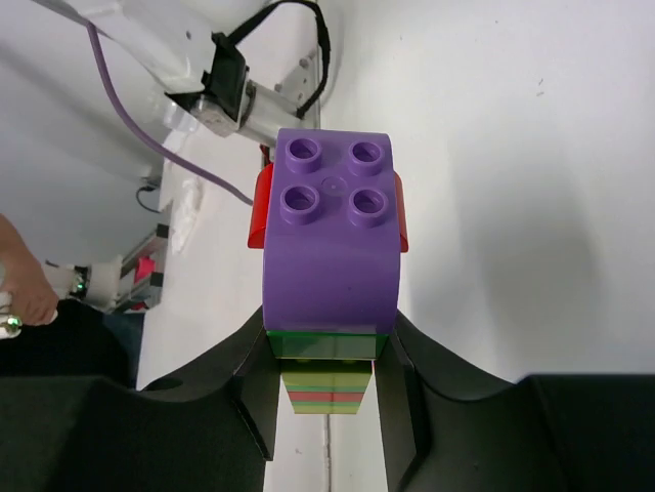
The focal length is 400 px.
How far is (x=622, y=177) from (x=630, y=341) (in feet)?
0.310

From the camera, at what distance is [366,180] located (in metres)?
0.102

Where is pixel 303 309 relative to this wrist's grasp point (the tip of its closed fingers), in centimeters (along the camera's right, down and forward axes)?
(-0.5, -0.8, -5.2)

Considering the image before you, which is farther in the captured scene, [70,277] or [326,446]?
[70,277]

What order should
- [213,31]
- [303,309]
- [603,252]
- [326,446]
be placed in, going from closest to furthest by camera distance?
[303,309], [603,252], [326,446], [213,31]

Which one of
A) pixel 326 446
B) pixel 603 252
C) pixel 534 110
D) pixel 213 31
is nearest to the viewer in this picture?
pixel 603 252

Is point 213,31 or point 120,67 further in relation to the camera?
point 120,67

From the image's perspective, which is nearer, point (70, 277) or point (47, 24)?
point (47, 24)

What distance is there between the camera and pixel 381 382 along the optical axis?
12.2 cm

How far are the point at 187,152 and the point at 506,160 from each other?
30.06 inches

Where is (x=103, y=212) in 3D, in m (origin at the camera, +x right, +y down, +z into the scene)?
(-0.862, -0.142, 1.489)

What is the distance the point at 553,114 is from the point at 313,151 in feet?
0.783

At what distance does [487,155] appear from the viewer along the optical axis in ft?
1.010

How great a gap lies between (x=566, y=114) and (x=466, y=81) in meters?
0.098

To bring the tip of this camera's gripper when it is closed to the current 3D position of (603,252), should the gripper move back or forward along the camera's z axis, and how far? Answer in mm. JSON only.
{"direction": "forward", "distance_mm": 85}

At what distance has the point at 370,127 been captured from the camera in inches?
16.64

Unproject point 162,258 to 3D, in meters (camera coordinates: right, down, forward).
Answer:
(-0.373, 0.017, 0.866)

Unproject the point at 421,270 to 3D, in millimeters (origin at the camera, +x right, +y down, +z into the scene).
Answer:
(71, 16, 333)

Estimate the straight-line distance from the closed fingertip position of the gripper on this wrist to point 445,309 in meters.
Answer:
0.183

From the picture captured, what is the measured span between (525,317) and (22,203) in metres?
1.689

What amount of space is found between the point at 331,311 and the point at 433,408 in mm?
39

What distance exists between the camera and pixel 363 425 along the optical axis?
0.347 metres

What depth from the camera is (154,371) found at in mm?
768

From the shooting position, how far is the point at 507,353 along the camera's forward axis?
265 mm

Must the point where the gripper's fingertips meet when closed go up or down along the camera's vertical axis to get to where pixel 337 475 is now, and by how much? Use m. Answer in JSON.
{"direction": "down", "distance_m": 0.180}

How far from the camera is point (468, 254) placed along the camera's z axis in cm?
30.3

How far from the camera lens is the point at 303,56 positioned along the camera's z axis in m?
0.553
